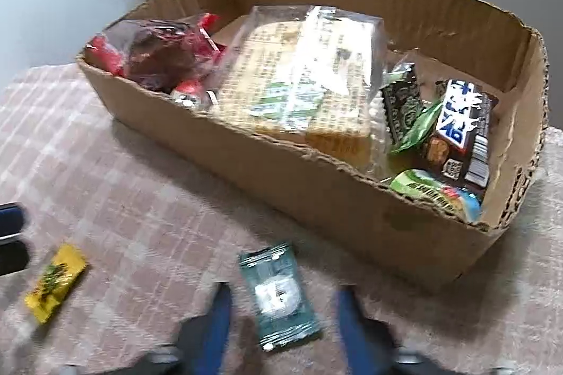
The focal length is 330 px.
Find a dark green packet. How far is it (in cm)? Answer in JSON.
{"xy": [287, 321], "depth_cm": 13.1}
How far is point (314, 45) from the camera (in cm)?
16.2
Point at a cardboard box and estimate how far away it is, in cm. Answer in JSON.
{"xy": [482, 41], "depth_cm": 16.4}
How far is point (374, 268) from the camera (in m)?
0.140
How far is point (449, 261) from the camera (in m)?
0.098
